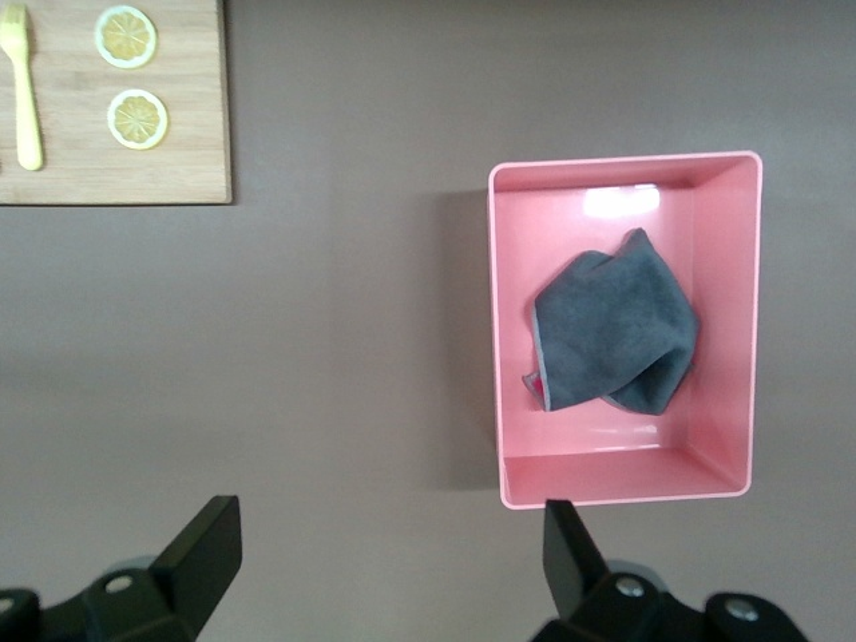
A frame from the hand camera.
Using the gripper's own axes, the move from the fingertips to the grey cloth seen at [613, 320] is 21 cm right, 2 cm up and 39 cm forward.
